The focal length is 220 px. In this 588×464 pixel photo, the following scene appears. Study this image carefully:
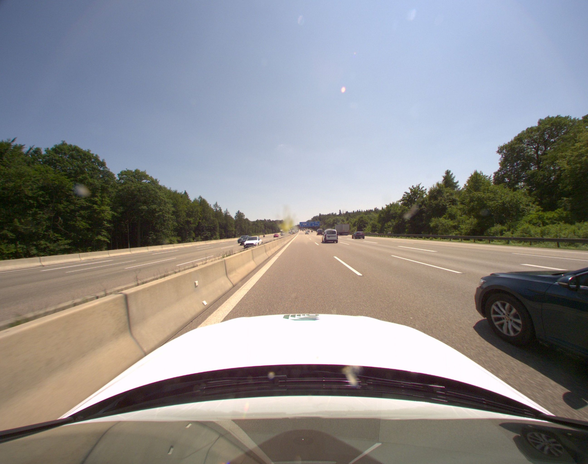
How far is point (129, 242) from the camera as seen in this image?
71365mm

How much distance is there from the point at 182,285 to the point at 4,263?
84.6ft

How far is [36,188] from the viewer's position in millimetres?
39333

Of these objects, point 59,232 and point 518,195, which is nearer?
point 518,195

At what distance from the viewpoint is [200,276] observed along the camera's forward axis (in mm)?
4694

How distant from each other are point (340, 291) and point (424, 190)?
6048cm

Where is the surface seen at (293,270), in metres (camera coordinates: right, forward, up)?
(-0.16, 8.77, -1.57)

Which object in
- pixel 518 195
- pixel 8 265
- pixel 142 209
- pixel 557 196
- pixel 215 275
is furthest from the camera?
pixel 142 209

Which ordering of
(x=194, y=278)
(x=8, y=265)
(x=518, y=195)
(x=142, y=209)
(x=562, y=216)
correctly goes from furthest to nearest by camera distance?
(x=142, y=209), (x=518, y=195), (x=562, y=216), (x=8, y=265), (x=194, y=278)

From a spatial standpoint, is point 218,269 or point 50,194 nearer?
point 218,269

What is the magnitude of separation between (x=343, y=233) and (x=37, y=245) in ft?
246

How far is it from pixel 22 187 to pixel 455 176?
8794 centimetres

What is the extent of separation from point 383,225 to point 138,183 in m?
70.5

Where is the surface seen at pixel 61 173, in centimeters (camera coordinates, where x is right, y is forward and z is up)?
(-4568, 4250, 1086)

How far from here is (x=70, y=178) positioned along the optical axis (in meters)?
44.0

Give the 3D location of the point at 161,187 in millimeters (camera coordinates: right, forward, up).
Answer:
(-41123, 66160, 12899)

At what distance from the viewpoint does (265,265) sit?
1015cm

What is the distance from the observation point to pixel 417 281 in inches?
256

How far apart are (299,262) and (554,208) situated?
43803 millimetres

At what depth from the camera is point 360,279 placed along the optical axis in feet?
22.8

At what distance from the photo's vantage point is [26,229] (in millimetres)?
39408

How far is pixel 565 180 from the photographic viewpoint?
2879 cm

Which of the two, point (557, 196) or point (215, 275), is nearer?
point (215, 275)
